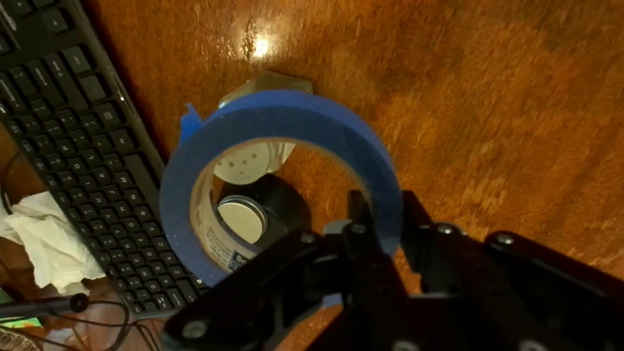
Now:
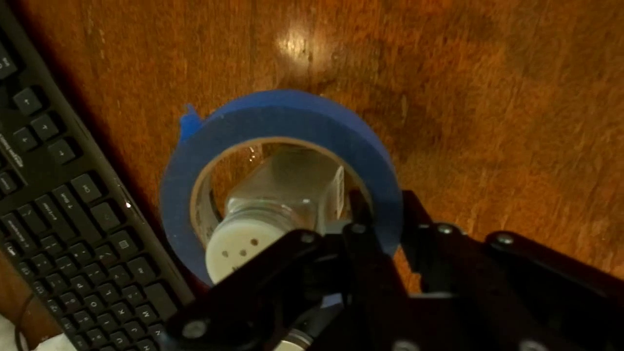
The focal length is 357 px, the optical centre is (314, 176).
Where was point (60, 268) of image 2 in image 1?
[47, 130]
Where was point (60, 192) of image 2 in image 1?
[52, 60]
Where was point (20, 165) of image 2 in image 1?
[14, 28]
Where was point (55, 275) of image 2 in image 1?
[43, 136]
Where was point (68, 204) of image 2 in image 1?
[59, 71]
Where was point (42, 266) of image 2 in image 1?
[31, 126]
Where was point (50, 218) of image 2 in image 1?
[41, 83]
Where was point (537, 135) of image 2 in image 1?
[454, 68]
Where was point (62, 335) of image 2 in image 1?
[46, 192]
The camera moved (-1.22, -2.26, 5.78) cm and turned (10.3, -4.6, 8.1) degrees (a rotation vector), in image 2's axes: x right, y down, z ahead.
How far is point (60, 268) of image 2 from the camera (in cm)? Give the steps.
Match in image 1: (47, 130)
Lens distortion: small
Without the rotation = (47, 130) rotated by (-10.3, 4.6, -8.1) degrees = (90, 229)
Parallax in y = 229 - 268 = -39 px
Pixels from centre = 229 - 176 = 53 px
Depth = (focal length * move down - pixels from centre * move ahead) / parallax = (357 * (-2.26) - 53 * 5.78) / (-39) = (-806.82 - 306.34) / (-39) = -1113.16 / (-39) = 28.5 cm
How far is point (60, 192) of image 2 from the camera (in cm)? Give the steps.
Match in image 1: (52, 60)
Lens distortion: small
Without the rotation = (52, 60) rotated by (-10.3, 4.6, -8.1) degrees = (93, 164)
Parallax in x = 93 - 60 = 33 px
Pixels from centre = 93 - 314 = -221 px
Depth = (focal length * move right - pixels from centre * move ahead) / parallax = (357 * (-1.22) - (-221) * 5.78) / 33 = (-435.54 - (-1277.38)) / 33 = 841.84 / 33 = 25.5 cm
